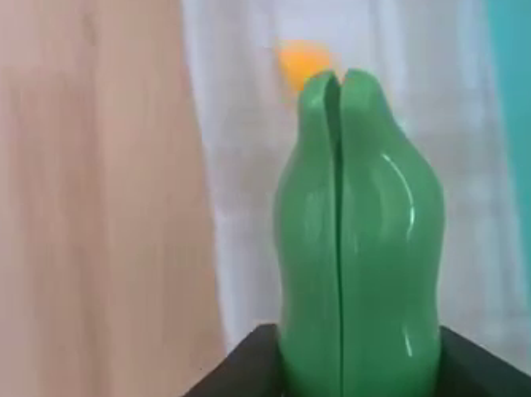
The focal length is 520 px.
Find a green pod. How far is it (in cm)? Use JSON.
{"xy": [358, 200], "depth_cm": 8.0}
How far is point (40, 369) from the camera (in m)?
0.195
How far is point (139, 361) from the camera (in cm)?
19.4
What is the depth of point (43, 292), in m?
0.193
